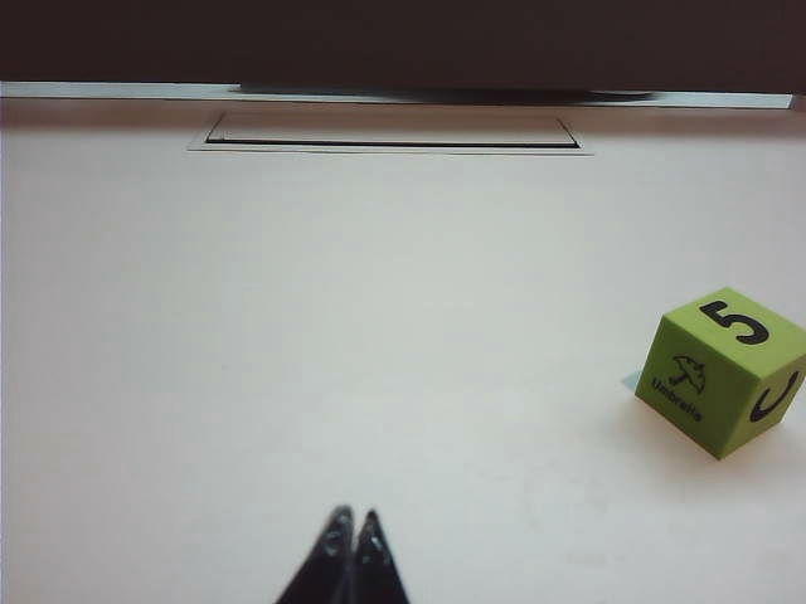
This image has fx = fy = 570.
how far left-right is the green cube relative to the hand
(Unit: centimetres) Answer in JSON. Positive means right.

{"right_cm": 14.4}

